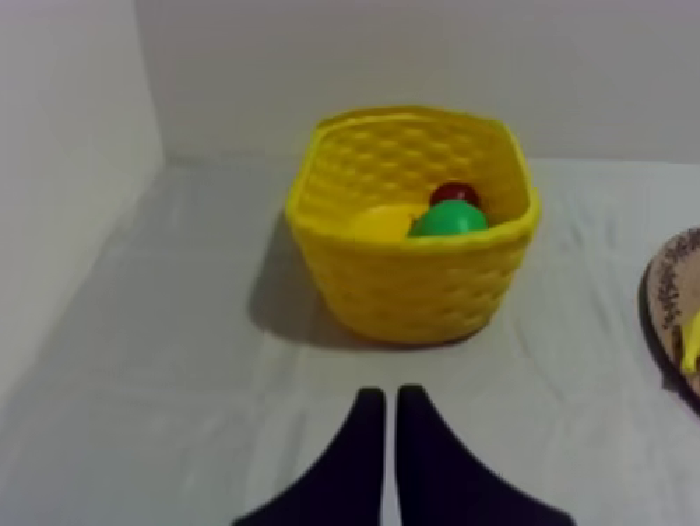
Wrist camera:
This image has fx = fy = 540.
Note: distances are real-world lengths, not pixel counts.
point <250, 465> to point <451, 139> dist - 14.0in
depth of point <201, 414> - 15.0in
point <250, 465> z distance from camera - 13.5in
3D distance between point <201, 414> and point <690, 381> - 14.3in
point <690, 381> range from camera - 12.9in
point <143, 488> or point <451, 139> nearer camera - point <143, 488>
